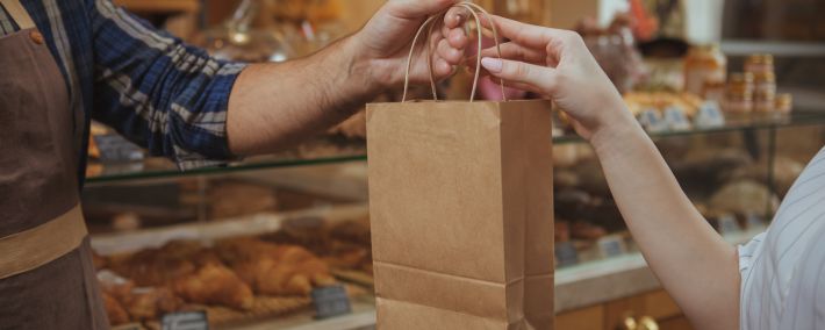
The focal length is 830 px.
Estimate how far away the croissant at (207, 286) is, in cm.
182.5
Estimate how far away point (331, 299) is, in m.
1.797
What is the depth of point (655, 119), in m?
2.293
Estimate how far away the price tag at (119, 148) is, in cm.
170.4
